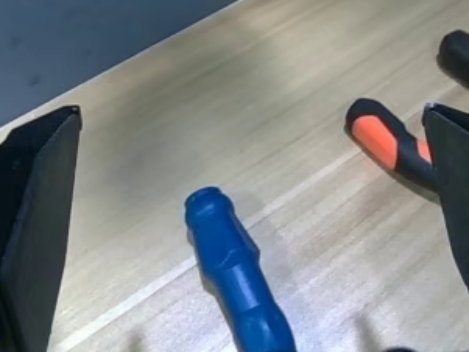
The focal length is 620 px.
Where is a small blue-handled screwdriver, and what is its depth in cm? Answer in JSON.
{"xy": [228, 253], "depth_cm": 21.7}
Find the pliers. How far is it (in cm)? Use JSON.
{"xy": [466, 58], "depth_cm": 27.4}
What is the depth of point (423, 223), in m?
0.237
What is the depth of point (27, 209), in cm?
9.1
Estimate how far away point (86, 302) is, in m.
0.225
